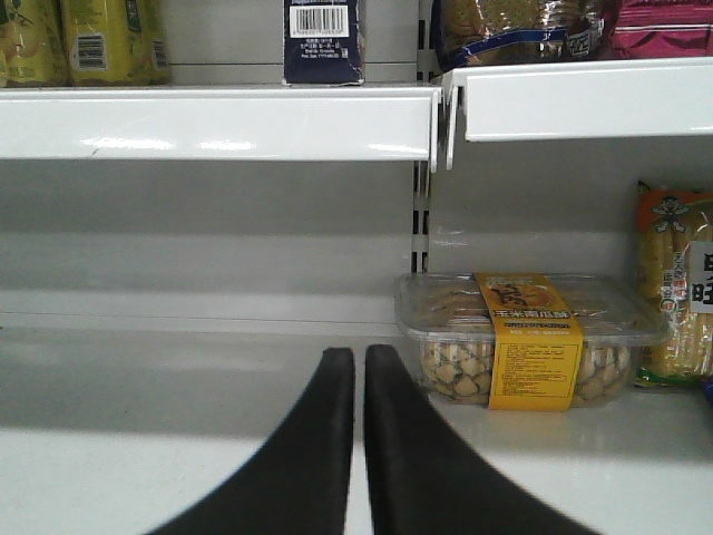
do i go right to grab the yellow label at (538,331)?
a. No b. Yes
b
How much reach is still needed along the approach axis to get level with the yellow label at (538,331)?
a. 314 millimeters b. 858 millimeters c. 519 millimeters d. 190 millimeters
a
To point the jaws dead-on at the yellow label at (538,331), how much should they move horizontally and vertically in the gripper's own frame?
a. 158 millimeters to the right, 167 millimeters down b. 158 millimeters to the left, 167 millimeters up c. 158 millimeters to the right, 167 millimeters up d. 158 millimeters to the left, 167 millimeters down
a
